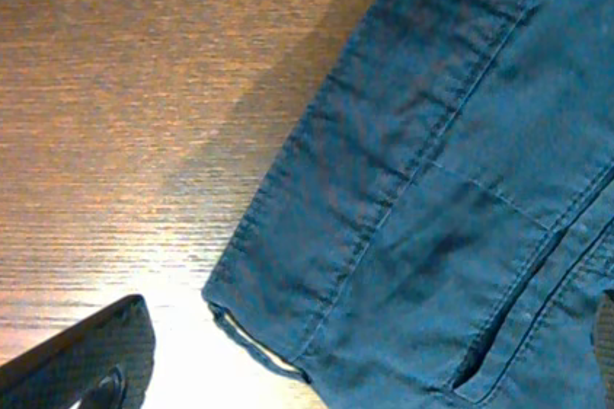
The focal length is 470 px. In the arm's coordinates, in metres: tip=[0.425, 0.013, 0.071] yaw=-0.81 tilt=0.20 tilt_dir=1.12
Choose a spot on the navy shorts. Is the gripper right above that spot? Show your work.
Navy shorts: at (565, 143)
Spot straight below the gripper: (388, 198)
Gap right in the image ≈ 0.060 m
Gap up in the image ≈ 0.019 m
Image right, in the arm's axes = (cos(yaw), sin(yaw)) = (cos(-0.81), sin(-0.81)) = (0.689, -0.724)
Image up, in the arm's axes = (-sin(yaw), cos(yaw)) = (0.724, 0.689)
Move = gap right × image right + gap up × image up = 0.060 × (0.689, -0.724) + 0.019 × (0.724, 0.689) = (0.055, -0.030) m
Target = tip + move = (0.425, 0.013) + (0.055, -0.030) = (0.480, -0.017) m
Distance to move = √(0.055² + (-0.030)²) = 0.063 m
Lined up (within 0.02 m)? 0.063 ≥ 0.02, so no
